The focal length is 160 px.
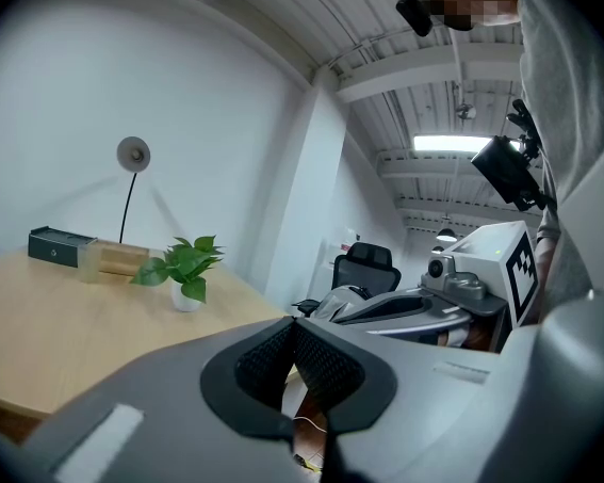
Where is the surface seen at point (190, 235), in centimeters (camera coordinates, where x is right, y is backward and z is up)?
(-71.5, -89.6, 4.3)

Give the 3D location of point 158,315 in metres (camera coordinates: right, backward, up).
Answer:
(-0.338, -0.278, -0.176)

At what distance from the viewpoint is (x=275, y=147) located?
4.087 feet

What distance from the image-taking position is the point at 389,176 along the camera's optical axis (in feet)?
9.230

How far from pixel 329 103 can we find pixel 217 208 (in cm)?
145.3

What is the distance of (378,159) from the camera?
8.769 ft

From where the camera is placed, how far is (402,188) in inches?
145.18

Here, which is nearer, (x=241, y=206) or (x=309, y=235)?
(x=241, y=206)

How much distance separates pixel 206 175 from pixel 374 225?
304.8cm

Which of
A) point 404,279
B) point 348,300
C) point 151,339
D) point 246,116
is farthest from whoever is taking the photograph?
point 404,279

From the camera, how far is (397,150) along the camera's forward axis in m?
2.388

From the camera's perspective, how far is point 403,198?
4246mm

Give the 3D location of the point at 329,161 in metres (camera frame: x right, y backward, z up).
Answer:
(0.267, -1.428, 0.753)

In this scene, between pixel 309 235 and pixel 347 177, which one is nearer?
pixel 309 235

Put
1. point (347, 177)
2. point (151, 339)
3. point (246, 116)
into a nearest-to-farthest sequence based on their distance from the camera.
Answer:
point (151, 339) < point (246, 116) < point (347, 177)

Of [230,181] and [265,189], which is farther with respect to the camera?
[265,189]

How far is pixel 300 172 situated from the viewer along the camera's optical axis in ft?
3.932

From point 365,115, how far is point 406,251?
458.3cm

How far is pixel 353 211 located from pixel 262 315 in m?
2.243

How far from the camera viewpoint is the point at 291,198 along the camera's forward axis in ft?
3.845

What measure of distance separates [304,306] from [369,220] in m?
2.432

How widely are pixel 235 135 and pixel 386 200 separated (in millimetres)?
3461

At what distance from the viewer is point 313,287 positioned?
1.673m
